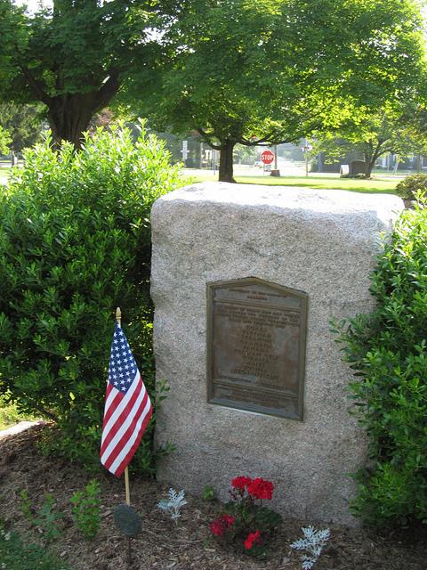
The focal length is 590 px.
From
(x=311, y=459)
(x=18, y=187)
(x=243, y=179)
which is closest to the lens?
(x=311, y=459)

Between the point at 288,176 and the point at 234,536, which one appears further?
the point at 288,176

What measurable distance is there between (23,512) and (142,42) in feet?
59.2

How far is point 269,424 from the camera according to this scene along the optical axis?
4.05 metres

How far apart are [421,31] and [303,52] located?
16.4 feet

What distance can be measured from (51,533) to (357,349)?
2332 mm

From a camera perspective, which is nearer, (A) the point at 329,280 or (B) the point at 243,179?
(A) the point at 329,280

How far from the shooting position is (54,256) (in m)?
4.29

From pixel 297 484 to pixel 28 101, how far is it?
861 inches

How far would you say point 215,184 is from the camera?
4559 millimetres

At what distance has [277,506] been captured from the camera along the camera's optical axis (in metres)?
4.11

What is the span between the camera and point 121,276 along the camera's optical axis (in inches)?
173

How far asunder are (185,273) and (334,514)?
6.29 feet

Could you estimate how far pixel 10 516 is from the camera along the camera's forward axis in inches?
166

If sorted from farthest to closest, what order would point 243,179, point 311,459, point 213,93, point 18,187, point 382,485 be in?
1. point 243,179
2. point 213,93
3. point 18,187
4. point 311,459
5. point 382,485

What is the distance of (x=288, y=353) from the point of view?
12.8 feet

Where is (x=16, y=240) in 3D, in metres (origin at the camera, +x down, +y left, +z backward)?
(-0.33, 1.49, -4.46)

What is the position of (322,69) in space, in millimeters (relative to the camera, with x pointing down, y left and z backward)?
(-6187, -3126, -16938)

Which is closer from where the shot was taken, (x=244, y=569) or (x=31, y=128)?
(x=244, y=569)

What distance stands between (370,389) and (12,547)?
2.51 m

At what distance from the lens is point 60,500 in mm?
4328

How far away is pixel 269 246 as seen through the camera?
3.83 meters

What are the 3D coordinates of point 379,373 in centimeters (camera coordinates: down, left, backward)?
(47, -89, -317)
